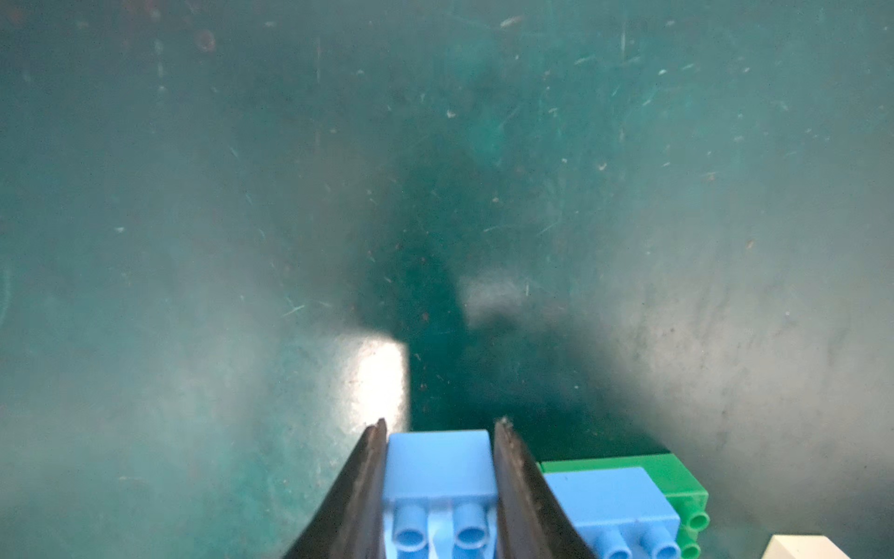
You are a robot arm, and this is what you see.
The blue brick near 439,494 lies, in relation to the green building block near 678,484, on the left side of it in the image.
Gripper direction (vertical, image) to get closer to the green building block near 678,484: down.
